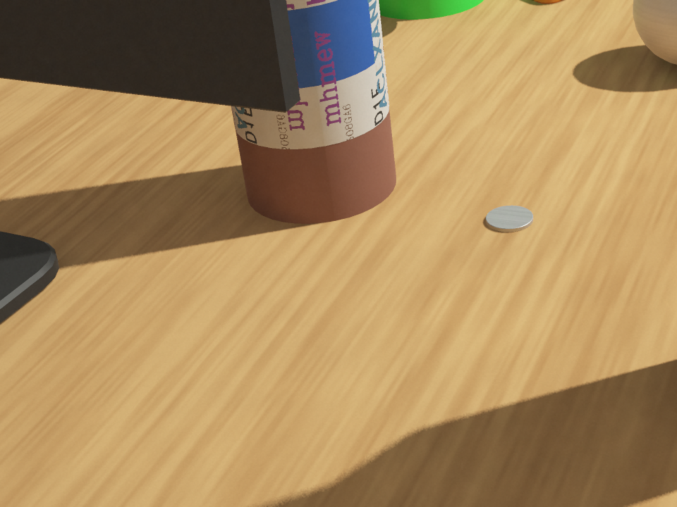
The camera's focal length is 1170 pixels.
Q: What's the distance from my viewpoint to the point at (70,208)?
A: about 24 inches
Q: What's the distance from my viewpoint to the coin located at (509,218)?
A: about 21 inches
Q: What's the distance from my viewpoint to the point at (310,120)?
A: about 21 inches
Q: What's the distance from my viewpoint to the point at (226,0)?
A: about 13 inches
